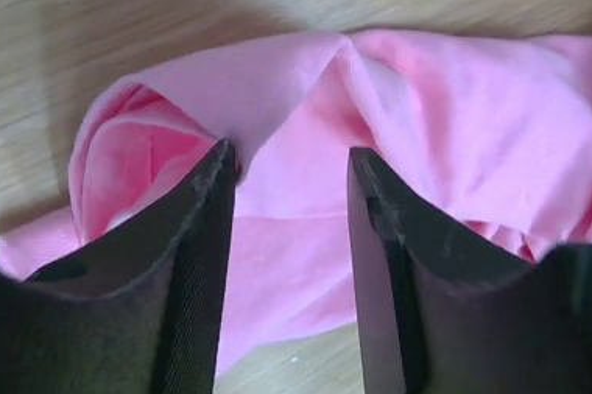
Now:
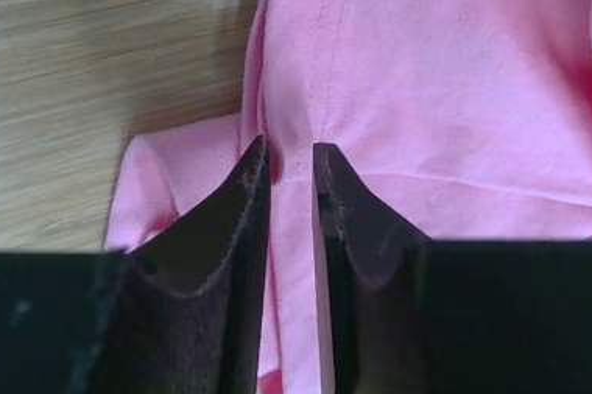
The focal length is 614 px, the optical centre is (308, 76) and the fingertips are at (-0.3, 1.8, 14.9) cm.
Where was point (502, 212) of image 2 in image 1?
[315, 231]
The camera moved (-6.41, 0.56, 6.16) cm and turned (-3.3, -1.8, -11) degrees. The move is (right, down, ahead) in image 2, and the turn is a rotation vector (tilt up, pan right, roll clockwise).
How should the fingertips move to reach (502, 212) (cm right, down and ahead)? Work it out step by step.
Same point in image 1: (315, 231)
Lens distortion: small
Corrected for the turn = (315, 231) rotated by (3.3, 1.8, 11) degrees = (308, 194)
Parallax in x = 308 − 502 = -194 px
Pixels from centre = 308 − 308 = 0 px
Depth = (focal length × move right − pixels from centre × move ahead) / parallax = (614 × (-6.41) − 0 × 6.16) / (-194) = (-3935.74 − 0) / (-194) = -3935.74 / (-194) = 20.3 cm
Right of the camera = (x − centre x) × depth / focal length = (502 − 308) × 20.3 / 614 = 6.4 cm
Down from the camera = (y − centre y) × depth / focal length = (212 − 76) × 20.3 / 614 = 4.5 cm
Offset = (right, down, depth) − fingertips = (6.4, 4.5, 20.3) − (-0.3, 1.8, 14.9) = (6.7, 2.7, 5.4) cm
Between the fingers? no
